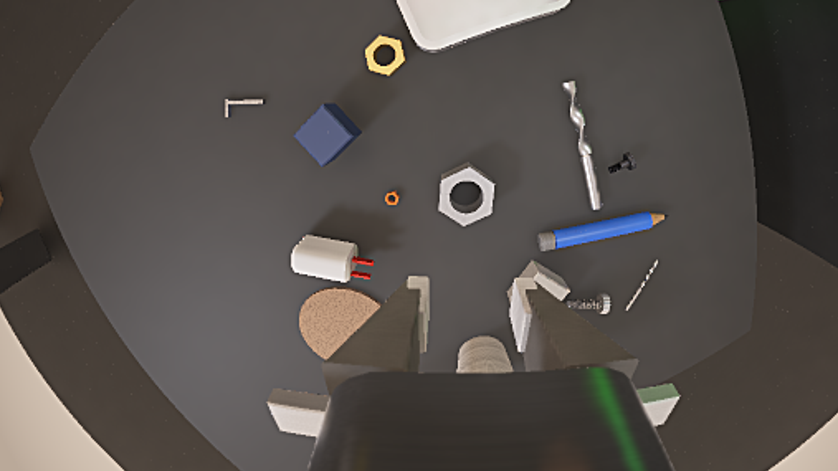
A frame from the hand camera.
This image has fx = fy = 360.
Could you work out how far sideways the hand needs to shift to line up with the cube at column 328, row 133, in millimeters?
left by 90mm
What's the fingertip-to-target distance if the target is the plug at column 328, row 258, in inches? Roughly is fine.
about 6in
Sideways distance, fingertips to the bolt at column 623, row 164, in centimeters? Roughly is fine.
right by 13cm
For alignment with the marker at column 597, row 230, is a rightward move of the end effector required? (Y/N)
Y
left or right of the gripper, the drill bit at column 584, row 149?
right
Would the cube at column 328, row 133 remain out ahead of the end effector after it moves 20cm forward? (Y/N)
N
